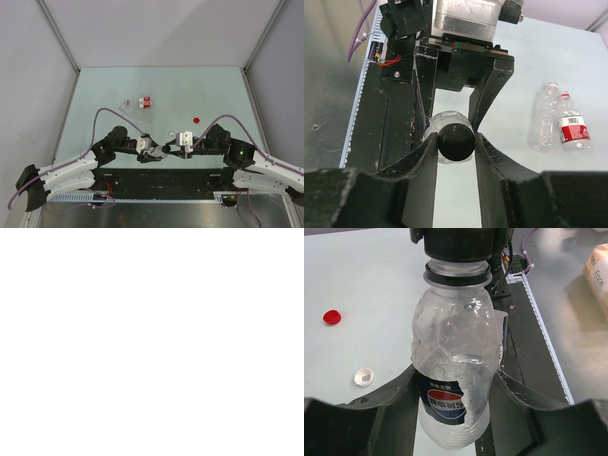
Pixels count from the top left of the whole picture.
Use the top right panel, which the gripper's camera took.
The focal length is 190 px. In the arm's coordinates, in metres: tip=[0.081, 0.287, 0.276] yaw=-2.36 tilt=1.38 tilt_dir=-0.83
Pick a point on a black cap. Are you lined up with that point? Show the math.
Black cap: at (456, 142)
Spot straight below the gripper: (456, 136)
Error right in the image ≈ -0.002 m
Error up in the image ≈ -0.008 m
Image right, in the arm's axes = (cos(yaw), sin(yaw)) = (cos(-2.36), sin(-2.36)) = (-0.710, -0.704)
Image up, in the arm's axes = (-sin(yaw), cos(yaw)) = (0.704, -0.710)
Move = error right × image right + error up × image up = -0.002 × (-0.710, -0.704) + (-0.008) × (0.704, -0.710) = (-0.004, 0.007) m
Target = tip + move = (0.081, 0.287) + (-0.004, 0.007) = (0.077, 0.294) m
Length of the move = √((-0.004)² + 0.007²) = 0.008 m
Lined up (within 0.02 m)? 0.008 < 0.02, so yes
